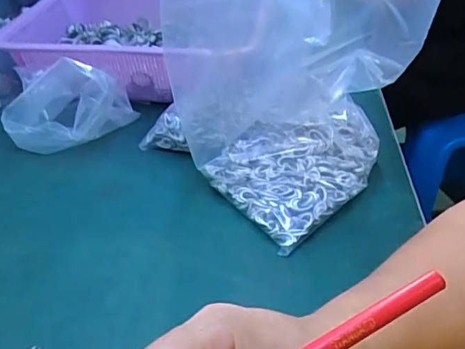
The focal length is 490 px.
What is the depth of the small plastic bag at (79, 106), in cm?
50.8
